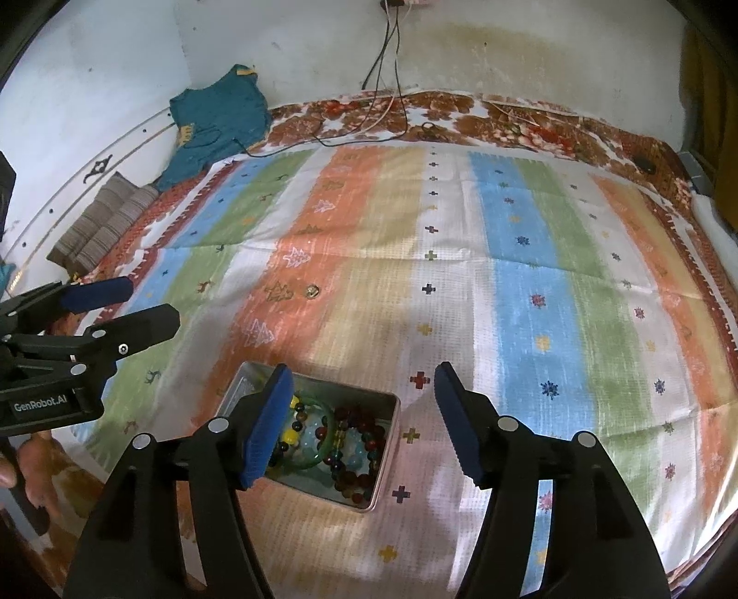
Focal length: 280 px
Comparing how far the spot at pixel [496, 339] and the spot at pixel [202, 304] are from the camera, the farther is the spot at pixel [202, 304].
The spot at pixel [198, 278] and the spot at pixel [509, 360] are 45.5cm apart.
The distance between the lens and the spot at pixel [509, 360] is 26.8cm.
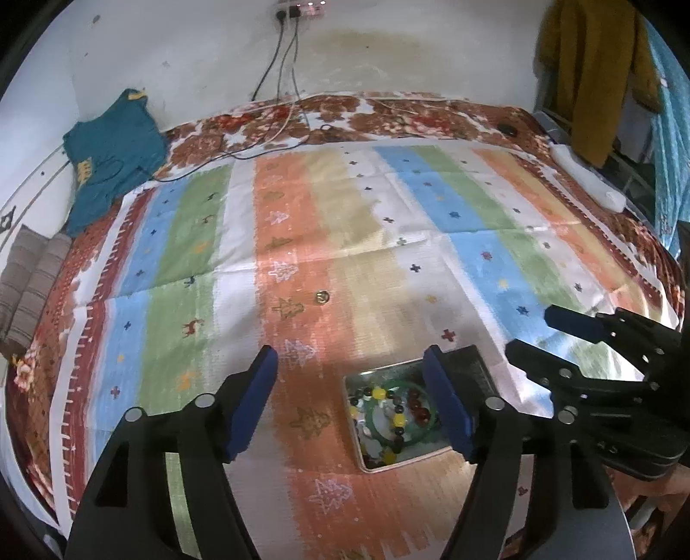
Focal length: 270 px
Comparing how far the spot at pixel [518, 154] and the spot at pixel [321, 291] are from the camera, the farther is the spot at pixel [518, 154].
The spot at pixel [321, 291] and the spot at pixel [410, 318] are 12.5cm apart.
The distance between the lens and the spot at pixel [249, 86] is 72.5cm.
